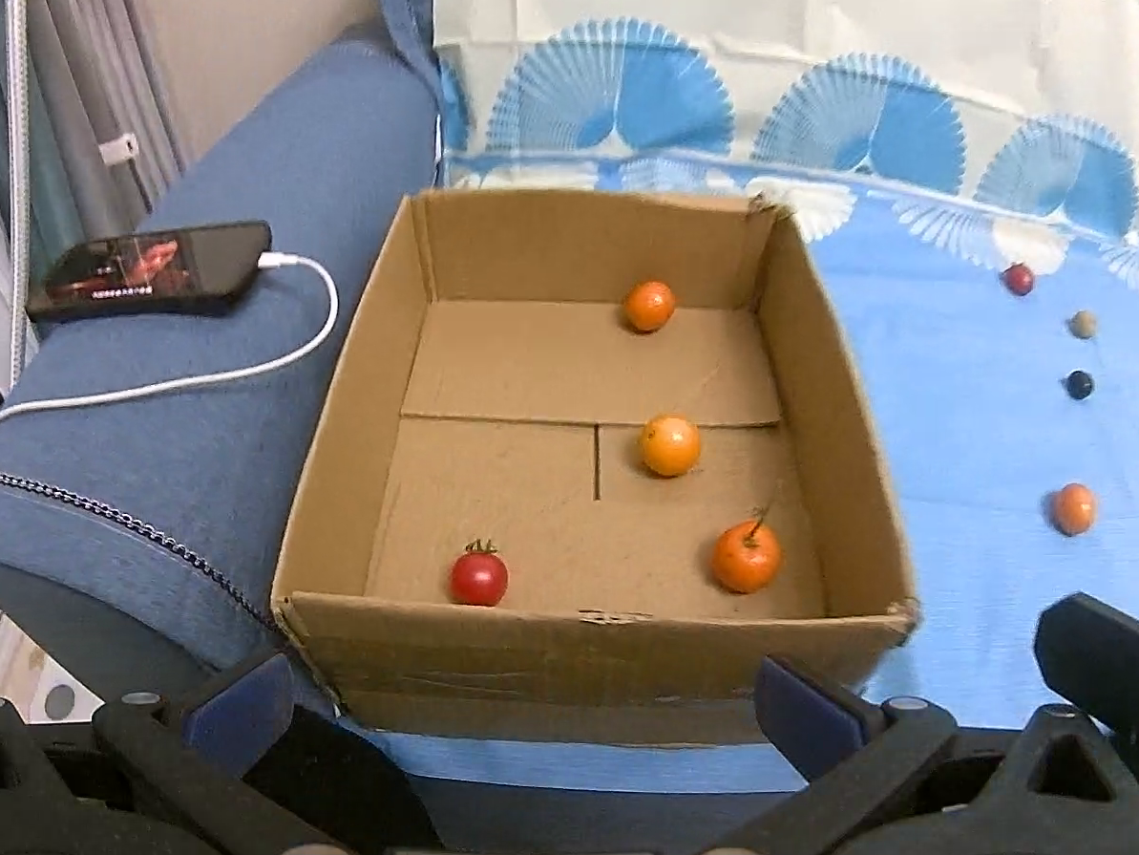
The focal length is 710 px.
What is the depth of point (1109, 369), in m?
0.522
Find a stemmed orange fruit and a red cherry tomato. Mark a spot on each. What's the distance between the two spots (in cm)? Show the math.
Stemmed orange fruit: pixel (746, 558), depth ≈ 36.6 cm
Red cherry tomato: pixel (478, 578), depth ≈ 37.7 cm
Difference in the image plane ≈ 14.3 cm
Depth difference = 37.7 − 36.6 = 1.1 cm
Total distance = √(difference in the image plane² + depth difference²) = √(14.3² + 1.1²) = 14.3 cm
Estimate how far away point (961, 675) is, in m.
0.364
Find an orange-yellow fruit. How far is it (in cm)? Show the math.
Location: (669, 444)
Edges: (637, 447), (701, 447)
Apparent size = 701 − 637 = 64 px
Actual size ≈ 3.9 cm
Depth = focal length × actual size ÷ apparent size = 710 × 3.9 ÷ 64 = 43.3 cm
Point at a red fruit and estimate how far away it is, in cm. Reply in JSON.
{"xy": [1018, 279], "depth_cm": 58.3}
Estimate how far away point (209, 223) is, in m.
0.429
